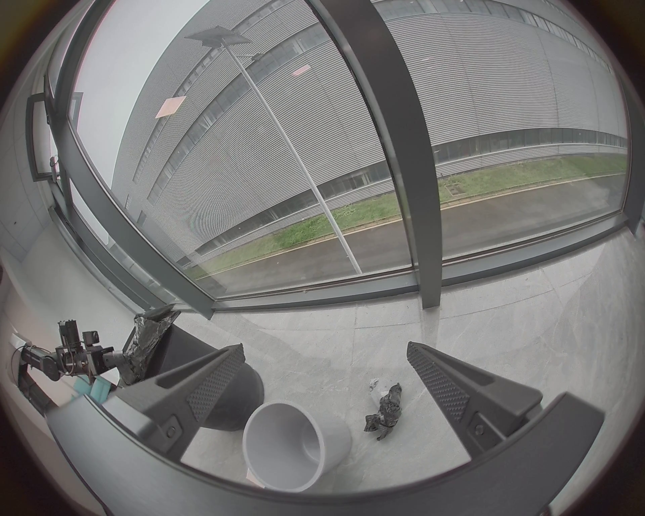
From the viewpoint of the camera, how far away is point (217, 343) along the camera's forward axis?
0.918 metres

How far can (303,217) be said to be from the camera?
54.9cm

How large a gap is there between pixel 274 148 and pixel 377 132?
0.879 feet

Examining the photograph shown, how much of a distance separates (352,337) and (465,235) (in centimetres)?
53.7

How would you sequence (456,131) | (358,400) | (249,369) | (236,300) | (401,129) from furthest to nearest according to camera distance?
(236,300)
(249,369)
(358,400)
(456,131)
(401,129)

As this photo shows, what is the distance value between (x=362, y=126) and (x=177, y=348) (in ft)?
2.581

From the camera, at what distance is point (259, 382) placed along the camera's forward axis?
0.600 metres

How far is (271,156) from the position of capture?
42.9cm

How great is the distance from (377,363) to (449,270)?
0.408 metres

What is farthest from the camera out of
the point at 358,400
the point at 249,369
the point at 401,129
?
the point at 249,369

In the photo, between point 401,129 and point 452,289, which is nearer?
point 401,129

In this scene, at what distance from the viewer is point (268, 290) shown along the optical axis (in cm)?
91.8

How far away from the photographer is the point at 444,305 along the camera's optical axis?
508 mm

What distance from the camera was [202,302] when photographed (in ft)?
3.672

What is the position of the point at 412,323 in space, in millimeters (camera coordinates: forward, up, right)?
(530, -220, 307)

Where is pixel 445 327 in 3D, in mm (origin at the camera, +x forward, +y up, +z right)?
(460, -220, 395)

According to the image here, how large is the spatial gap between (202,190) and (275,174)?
0.317 metres

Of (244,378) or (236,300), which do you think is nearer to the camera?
(244,378)

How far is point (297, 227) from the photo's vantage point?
582 mm

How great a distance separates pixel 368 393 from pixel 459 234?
1.930ft

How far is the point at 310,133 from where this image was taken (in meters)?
0.373

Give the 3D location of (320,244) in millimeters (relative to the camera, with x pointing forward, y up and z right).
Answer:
(617, 52, -8)
